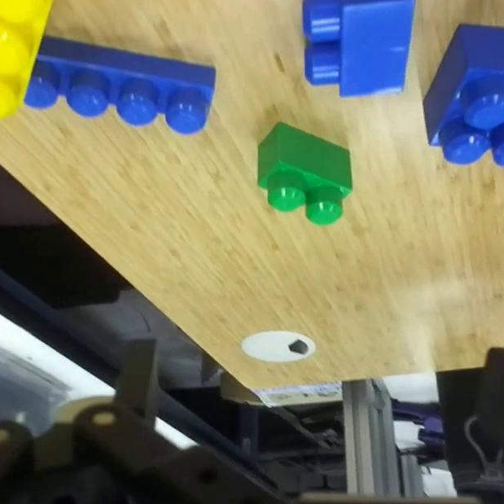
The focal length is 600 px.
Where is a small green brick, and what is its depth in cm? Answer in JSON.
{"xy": [304, 164], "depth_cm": 42.3}
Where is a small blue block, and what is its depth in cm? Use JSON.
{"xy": [152, 85], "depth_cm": 38.3}
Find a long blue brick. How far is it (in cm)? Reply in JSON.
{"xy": [355, 26], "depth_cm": 32.4}
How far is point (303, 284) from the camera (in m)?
0.633
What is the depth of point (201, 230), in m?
0.557
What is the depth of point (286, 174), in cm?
42.0
